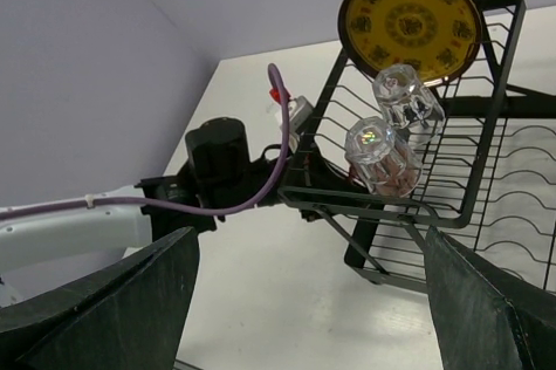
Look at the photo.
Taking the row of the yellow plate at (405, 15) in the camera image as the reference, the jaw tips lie below it.
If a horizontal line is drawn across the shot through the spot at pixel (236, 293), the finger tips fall above it.
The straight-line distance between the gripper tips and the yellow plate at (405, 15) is 39 centimetres.
